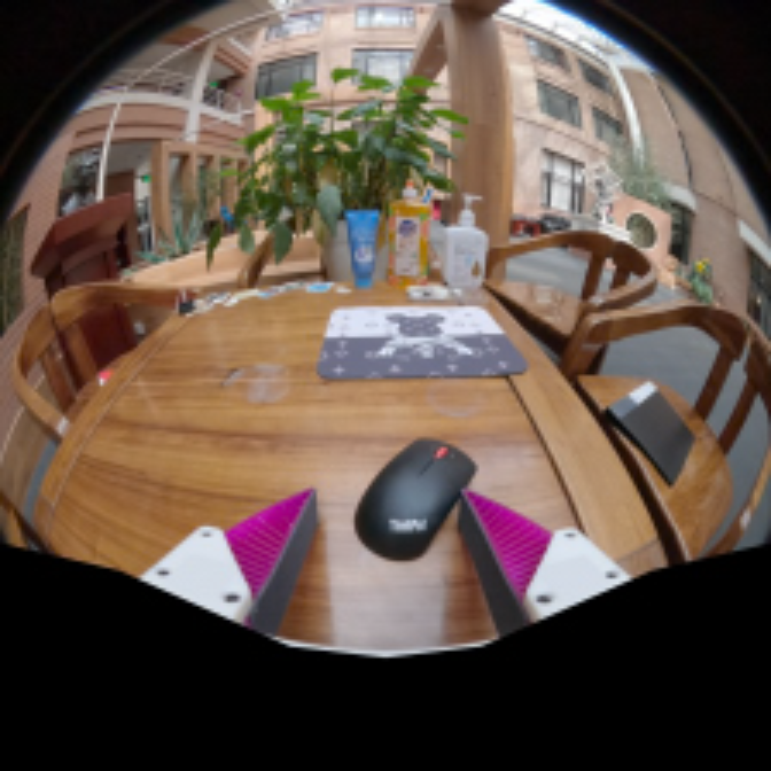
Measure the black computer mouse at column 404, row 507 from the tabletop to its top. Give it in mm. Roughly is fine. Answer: It stands 34 mm high.
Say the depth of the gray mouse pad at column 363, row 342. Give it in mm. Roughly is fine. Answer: 394 mm, roughly.
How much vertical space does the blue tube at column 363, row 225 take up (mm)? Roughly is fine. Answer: Its top is 151 mm up.
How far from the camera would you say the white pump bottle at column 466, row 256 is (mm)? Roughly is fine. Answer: Looks like 548 mm.
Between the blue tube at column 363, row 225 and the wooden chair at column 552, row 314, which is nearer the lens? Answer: The closer one is the blue tube.
